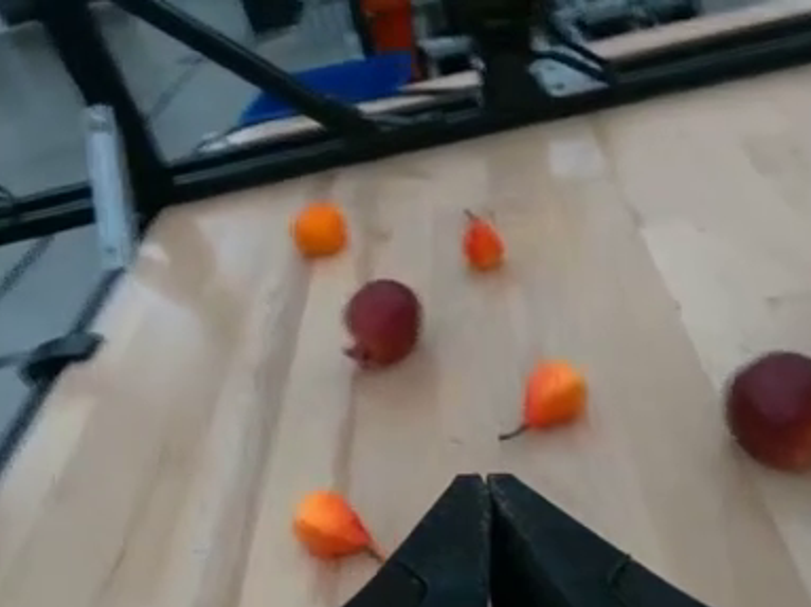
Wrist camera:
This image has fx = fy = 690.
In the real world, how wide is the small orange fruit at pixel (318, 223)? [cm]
About 4.1 cm, judging by the image.
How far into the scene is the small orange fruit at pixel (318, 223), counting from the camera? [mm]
527 mm, roughly.
